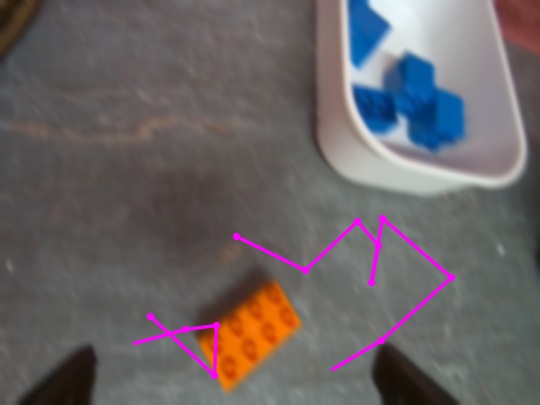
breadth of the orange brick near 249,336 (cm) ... 3
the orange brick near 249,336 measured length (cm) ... 6
